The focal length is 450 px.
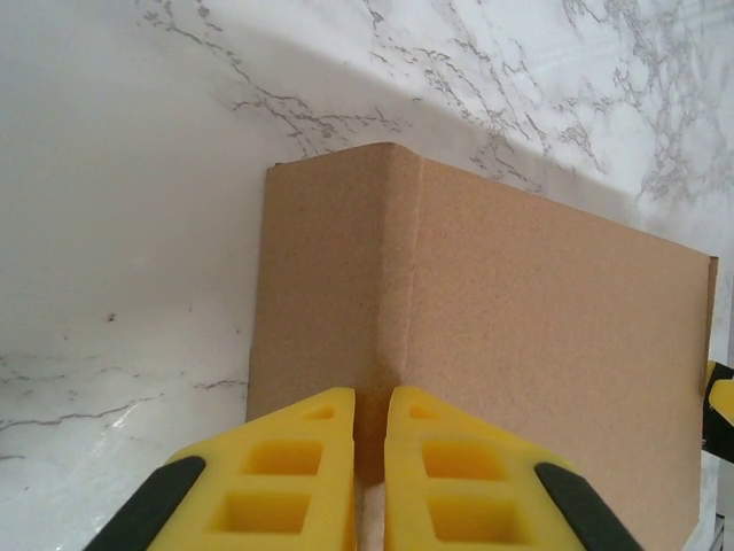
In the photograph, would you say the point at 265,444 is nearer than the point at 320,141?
Yes

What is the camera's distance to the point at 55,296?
3.71 inches

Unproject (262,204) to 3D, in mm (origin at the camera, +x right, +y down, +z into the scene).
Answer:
(-29, -19, 125)

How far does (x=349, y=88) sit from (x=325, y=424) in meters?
0.11

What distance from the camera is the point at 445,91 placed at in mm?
174

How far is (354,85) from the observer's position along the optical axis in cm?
14.4

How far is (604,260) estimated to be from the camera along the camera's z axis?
0.566 ft

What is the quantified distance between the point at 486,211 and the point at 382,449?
65 mm

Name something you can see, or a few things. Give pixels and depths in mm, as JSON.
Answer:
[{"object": "paper box", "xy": [506, 299], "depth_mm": 125}]

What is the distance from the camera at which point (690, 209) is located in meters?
0.42

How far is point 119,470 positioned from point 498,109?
0.19 metres

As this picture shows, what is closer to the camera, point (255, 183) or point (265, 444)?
point (265, 444)

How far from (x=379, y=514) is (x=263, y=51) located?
0.12 metres

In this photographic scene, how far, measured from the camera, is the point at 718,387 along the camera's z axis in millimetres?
252

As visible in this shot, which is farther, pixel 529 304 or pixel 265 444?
pixel 529 304

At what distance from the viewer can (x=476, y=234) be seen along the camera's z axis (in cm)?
11.5

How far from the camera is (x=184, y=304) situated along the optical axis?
0.369 ft

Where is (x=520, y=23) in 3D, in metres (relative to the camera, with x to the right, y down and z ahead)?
(0.072, -0.116, 0.206)
